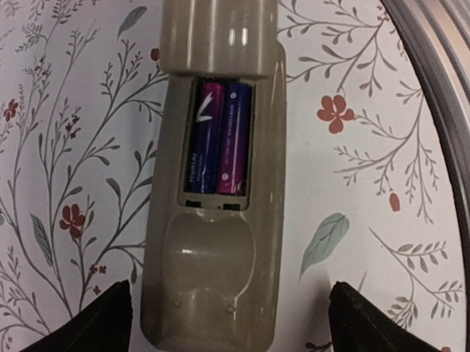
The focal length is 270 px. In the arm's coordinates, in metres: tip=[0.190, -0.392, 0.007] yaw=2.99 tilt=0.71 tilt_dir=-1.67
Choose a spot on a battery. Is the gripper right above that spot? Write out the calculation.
Battery: pixel (235, 141)
Spot straight below the gripper: (231, 299)
Gap right in the image ≈ 0.001 m
Gap up in the image ≈ 0.057 m
Image right, in the arm's axes = (cos(yaw), sin(yaw)) = (cos(2.99), sin(2.99)) = (-0.989, 0.151)
Image up, in the arm's axes = (-sin(yaw), cos(yaw)) = (-0.151, -0.989)
Move = gap right × image right + gap up × image up = 0.001 × (-0.989, 0.151) + 0.057 × (-0.151, -0.989) = (-0.010, -0.056) m
Goal = tip + move = (0.190, -0.392) + (-0.010, -0.056) = (0.180, -0.448) m
Distance to move = √((-0.010)² + (-0.056)²) = 0.057 m
Lined up (within 0.02 m)? 0.057 ≥ 0.02, so no
